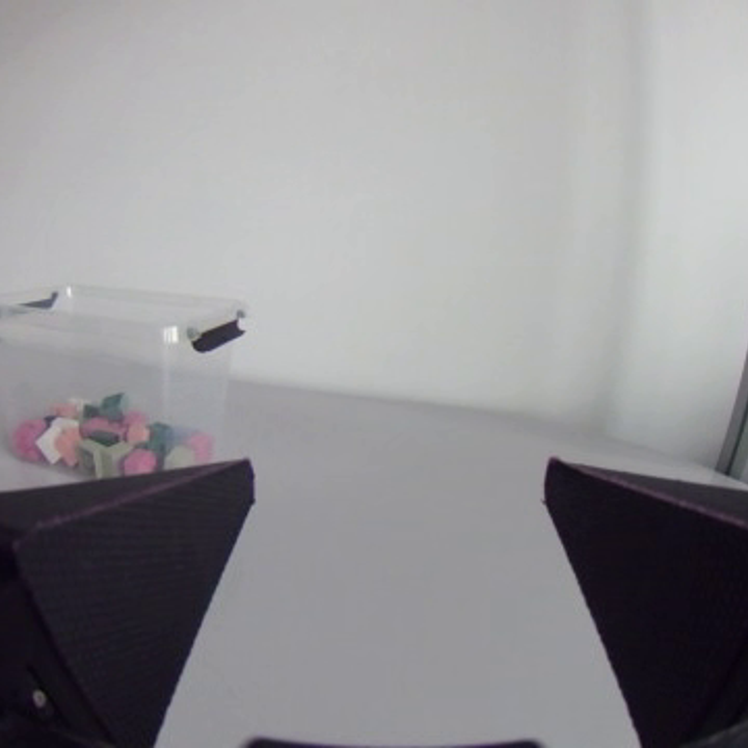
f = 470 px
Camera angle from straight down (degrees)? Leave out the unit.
75
